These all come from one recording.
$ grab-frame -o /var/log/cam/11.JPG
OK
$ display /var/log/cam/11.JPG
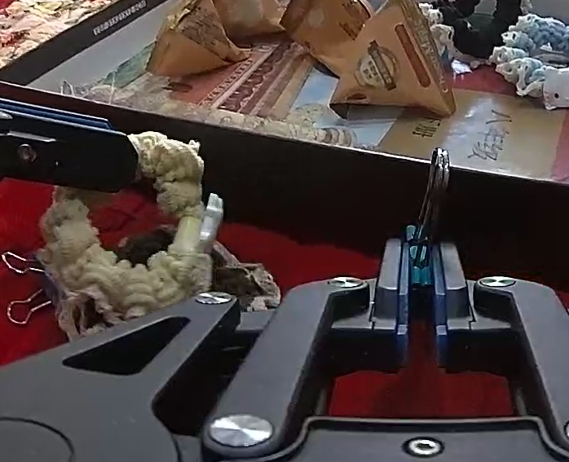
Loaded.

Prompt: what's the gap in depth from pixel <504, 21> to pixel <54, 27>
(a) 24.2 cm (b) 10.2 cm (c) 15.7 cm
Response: (c) 15.7 cm

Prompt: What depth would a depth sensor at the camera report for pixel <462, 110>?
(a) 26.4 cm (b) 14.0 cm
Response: (a) 26.4 cm

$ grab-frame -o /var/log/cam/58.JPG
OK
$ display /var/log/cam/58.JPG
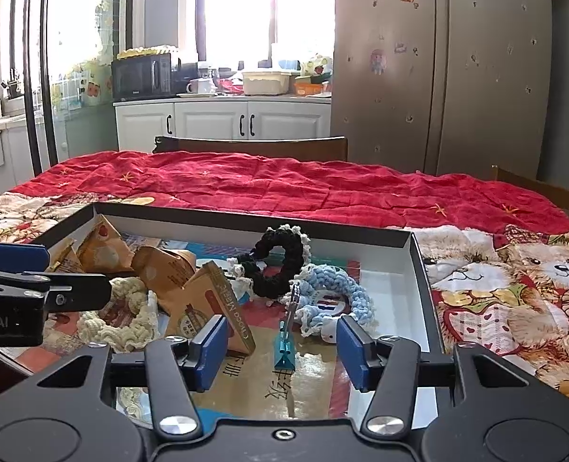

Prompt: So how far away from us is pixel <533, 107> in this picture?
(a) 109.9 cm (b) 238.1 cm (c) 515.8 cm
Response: (a) 109.9 cm

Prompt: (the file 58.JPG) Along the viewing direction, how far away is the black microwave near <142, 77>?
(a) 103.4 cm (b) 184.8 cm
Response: (b) 184.8 cm

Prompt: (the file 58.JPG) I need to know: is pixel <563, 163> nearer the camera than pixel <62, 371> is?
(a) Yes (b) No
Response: (b) No

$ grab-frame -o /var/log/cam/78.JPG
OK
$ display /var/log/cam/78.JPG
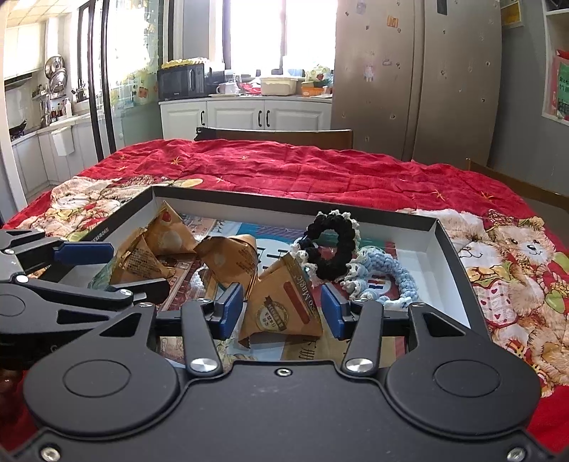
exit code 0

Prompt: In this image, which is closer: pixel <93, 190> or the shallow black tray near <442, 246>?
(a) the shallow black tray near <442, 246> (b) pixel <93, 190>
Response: (a) the shallow black tray near <442, 246>

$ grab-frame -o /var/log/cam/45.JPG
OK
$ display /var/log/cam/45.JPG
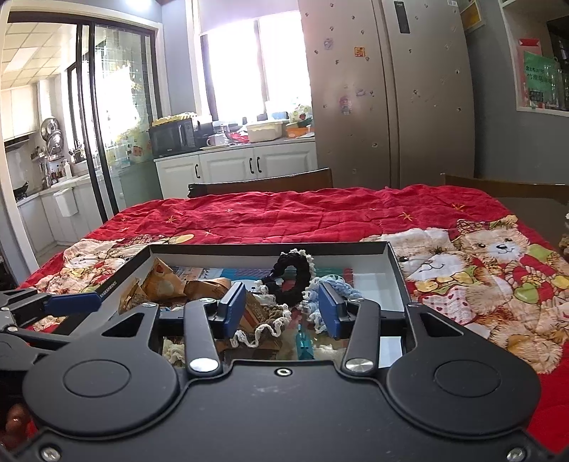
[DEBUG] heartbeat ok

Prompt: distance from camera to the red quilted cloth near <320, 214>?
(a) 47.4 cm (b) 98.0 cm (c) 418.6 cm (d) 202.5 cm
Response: (a) 47.4 cm

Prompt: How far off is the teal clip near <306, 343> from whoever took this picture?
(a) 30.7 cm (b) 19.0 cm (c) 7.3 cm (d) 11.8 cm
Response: (b) 19.0 cm

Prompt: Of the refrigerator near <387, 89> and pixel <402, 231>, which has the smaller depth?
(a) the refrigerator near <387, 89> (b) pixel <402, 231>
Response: (b) pixel <402, 231>

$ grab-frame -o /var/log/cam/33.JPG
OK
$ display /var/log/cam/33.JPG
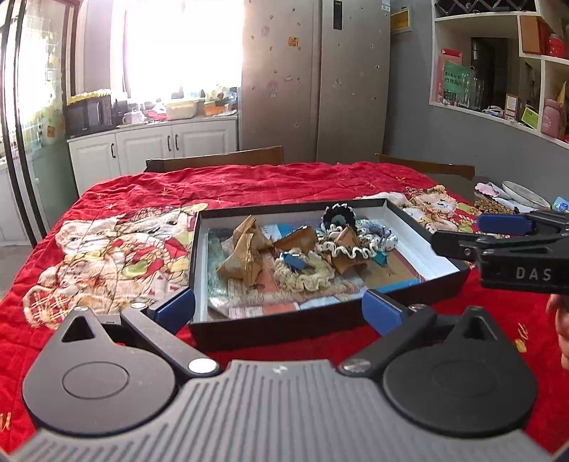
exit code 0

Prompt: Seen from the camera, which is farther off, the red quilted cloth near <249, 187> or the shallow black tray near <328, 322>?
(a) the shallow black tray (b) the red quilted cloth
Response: (b) the red quilted cloth

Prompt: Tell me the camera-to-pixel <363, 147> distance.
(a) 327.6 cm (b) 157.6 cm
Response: (b) 157.6 cm

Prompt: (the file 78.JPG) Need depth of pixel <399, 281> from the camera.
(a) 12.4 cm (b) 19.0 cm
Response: (b) 19.0 cm

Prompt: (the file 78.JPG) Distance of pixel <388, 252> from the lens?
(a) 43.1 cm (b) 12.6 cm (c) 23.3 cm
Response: (c) 23.3 cm

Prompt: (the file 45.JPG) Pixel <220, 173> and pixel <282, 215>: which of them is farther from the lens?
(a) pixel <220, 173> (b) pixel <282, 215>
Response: (a) pixel <220, 173>

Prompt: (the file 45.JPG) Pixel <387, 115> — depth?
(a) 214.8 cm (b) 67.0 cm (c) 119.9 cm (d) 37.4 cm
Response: (c) 119.9 cm

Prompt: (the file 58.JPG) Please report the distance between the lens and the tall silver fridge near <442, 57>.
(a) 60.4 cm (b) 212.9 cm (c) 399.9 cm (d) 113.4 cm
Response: (d) 113.4 cm

